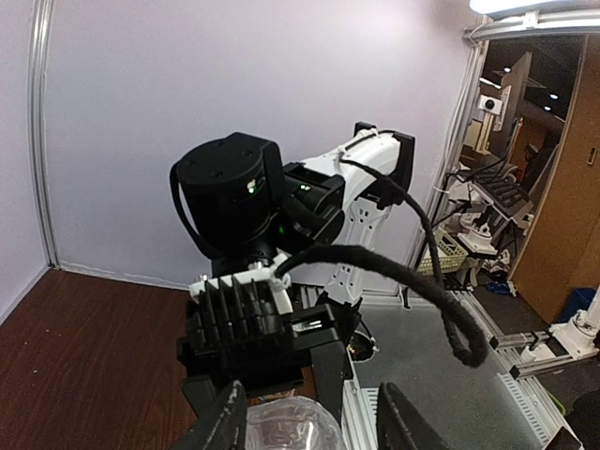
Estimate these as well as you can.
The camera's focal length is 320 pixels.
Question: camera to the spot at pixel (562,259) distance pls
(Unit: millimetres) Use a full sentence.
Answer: The spot at pixel (562,259) has a depth from the camera of 2015mm.

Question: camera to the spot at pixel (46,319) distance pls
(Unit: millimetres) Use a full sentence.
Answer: The spot at pixel (46,319) has a depth from the camera of 511mm.

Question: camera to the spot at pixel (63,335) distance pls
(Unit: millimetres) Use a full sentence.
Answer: The spot at pixel (63,335) has a depth from the camera of 495mm.

